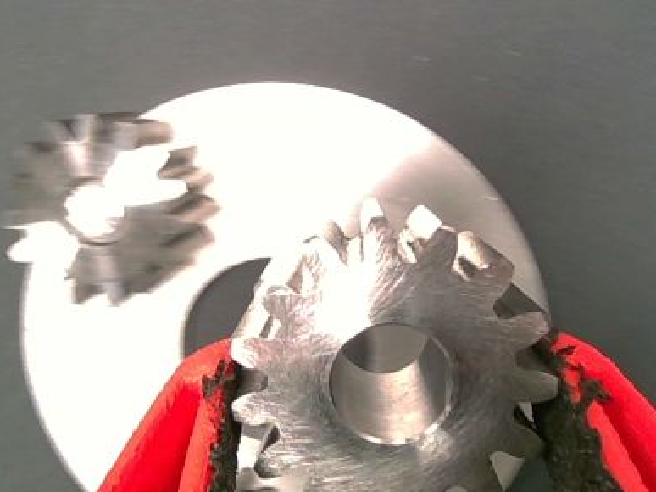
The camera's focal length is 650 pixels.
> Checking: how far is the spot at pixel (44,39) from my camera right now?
The spot at pixel (44,39) sits about 16.7 centimeters away.
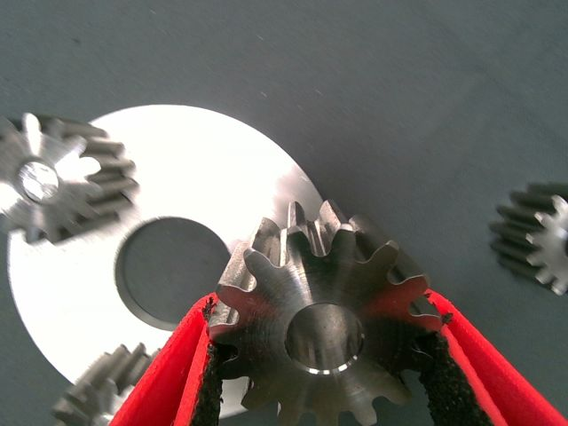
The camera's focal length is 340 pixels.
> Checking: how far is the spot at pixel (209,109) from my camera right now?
The spot at pixel (209,109) sits about 14.0 centimeters away.
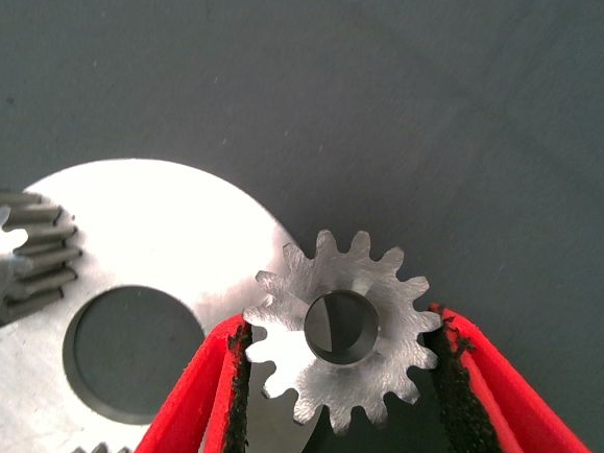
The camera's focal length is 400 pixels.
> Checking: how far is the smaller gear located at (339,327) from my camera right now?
The smaller gear located at (339,327) sits about 14.1 centimeters away.
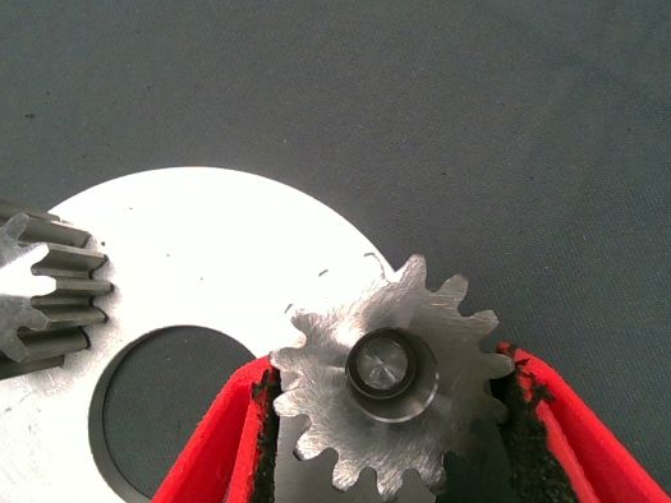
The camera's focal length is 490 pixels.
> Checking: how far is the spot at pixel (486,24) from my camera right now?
The spot at pixel (486,24) sits about 14.7 centimeters away.
